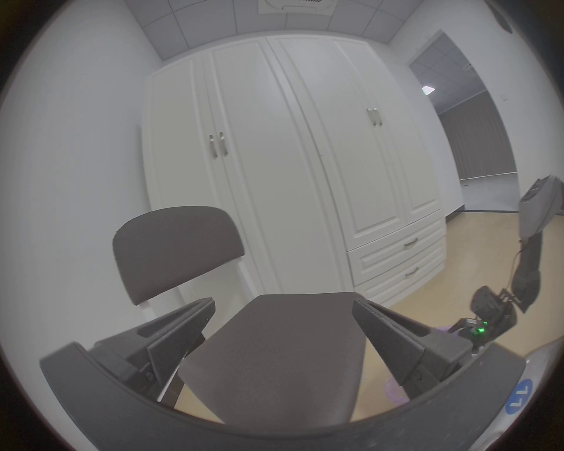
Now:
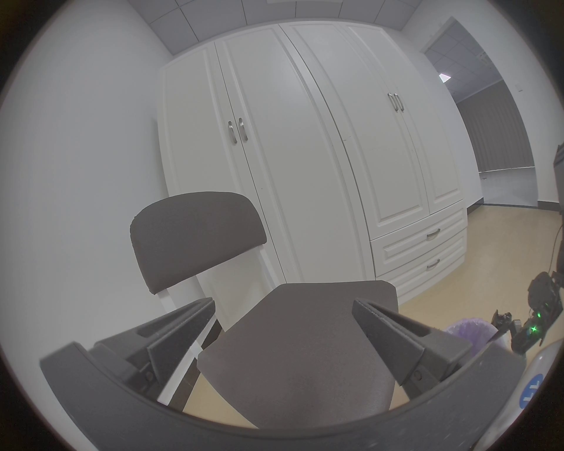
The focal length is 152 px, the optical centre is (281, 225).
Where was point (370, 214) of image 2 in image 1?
[346, 226]
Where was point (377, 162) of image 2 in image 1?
[354, 176]
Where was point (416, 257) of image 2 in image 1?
[393, 266]
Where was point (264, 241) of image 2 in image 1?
[243, 254]
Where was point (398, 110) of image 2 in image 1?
[377, 125]
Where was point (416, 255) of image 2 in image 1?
[394, 264]
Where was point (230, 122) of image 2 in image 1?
[211, 136]
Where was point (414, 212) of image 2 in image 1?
[390, 223]
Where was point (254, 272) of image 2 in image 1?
[234, 282]
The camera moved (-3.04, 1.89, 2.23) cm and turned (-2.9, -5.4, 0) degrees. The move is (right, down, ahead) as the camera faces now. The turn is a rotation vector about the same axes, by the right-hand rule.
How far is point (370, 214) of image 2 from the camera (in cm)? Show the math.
Same point in image 1: (346, 226)
Lens distortion: too large to triangulate
Estimated depth ≈ 59.0 cm
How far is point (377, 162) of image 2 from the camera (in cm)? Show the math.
Same point in image 1: (354, 176)
Lens distortion: too large to triangulate
Estimated depth ≈ 56.3 cm
